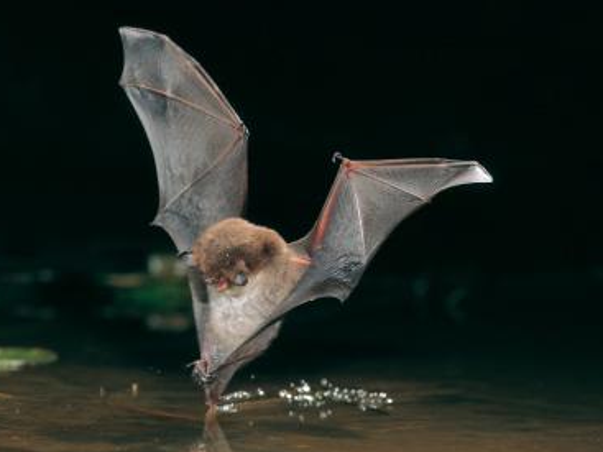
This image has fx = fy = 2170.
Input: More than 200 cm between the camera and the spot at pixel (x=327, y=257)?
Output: No
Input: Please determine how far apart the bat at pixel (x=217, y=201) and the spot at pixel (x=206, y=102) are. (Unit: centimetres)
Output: Around 4.2 cm
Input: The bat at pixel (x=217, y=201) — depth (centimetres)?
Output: Around 88.5 cm
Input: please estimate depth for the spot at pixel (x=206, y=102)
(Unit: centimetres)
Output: Around 89.4 cm
